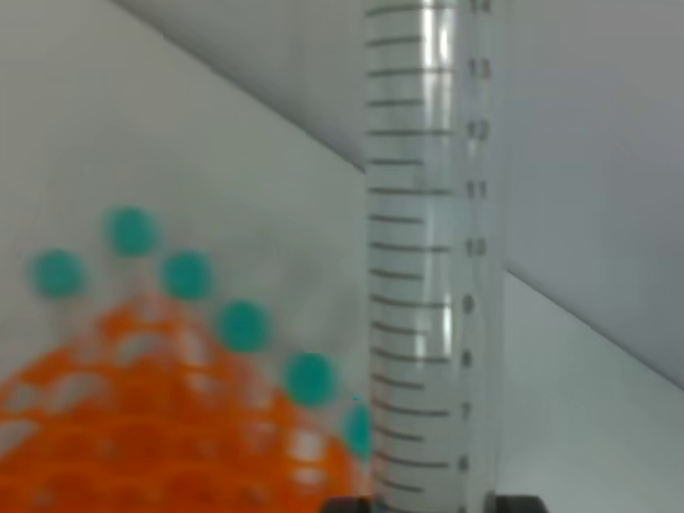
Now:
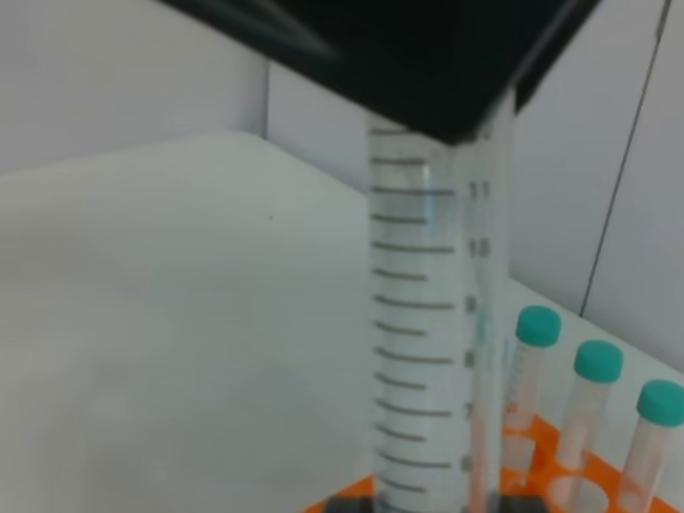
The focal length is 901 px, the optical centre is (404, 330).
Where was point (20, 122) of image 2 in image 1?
out of view
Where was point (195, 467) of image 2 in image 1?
out of view
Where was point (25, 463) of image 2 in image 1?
out of view
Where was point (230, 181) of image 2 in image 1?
out of view
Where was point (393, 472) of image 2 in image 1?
moved
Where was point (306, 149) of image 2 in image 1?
out of view
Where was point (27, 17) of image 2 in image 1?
out of view
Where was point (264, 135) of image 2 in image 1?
out of view
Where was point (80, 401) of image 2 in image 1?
out of view
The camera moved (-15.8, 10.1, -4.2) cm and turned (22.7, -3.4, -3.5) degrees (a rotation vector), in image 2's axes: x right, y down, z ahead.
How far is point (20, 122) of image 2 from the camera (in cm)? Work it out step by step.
In image 1: out of view, so can't triangulate
Depth ~ 72.1 cm
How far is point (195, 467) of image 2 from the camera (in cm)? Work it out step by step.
In image 1: out of view, so can't triangulate
Depth ~ 48.6 cm
